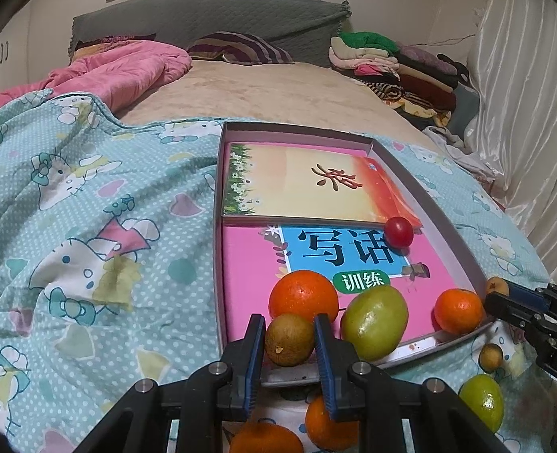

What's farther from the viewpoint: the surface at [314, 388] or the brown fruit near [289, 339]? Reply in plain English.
I think the surface at [314, 388].
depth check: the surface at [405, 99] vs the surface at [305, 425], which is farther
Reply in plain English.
That would be the surface at [405, 99].
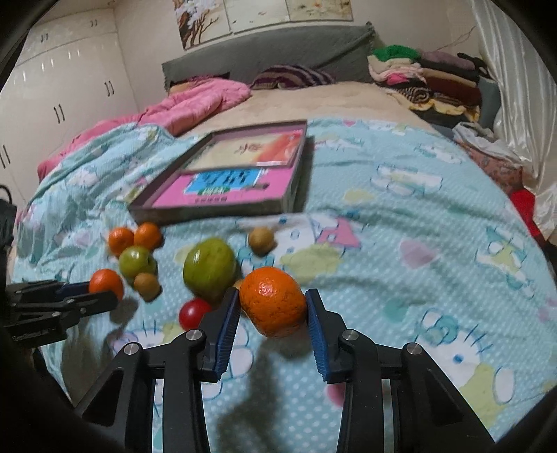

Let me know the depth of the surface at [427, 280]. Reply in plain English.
Close to 13.6 cm.
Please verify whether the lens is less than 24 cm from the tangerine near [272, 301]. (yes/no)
Yes
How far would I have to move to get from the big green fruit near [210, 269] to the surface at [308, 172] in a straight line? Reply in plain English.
19.5 cm
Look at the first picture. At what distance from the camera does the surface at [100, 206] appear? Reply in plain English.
Its depth is about 19.0 cm.
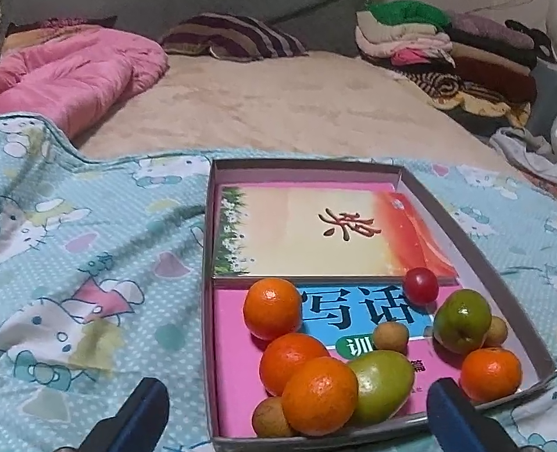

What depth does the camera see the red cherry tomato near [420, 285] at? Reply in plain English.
Depth: 25.1 cm.
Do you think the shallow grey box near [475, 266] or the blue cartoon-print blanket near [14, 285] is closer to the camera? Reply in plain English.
The blue cartoon-print blanket is nearer.
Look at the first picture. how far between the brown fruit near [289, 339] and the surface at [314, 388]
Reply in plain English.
About 5.1 cm apart.
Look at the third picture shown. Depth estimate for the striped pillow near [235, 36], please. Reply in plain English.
Around 129.4 cm.
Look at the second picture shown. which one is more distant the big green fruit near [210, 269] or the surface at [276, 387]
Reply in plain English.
It's the big green fruit near [210, 269].
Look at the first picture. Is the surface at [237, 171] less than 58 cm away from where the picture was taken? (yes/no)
Yes
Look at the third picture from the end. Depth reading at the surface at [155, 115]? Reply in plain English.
I'd say 38.9 cm.
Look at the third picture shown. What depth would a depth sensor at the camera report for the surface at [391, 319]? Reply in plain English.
That's 24.5 cm.
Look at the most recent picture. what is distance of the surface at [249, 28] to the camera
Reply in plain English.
Its depth is about 132.3 cm.
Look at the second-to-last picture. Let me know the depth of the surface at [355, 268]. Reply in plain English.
About 15.3 cm.
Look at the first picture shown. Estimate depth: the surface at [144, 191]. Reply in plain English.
I'd estimate 19.5 cm.
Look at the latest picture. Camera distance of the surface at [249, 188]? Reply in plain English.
The camera is 36.9 cm from the surface at [249, 188].
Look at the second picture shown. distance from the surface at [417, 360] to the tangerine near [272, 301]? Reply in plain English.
My estimate is 7.0 cm.
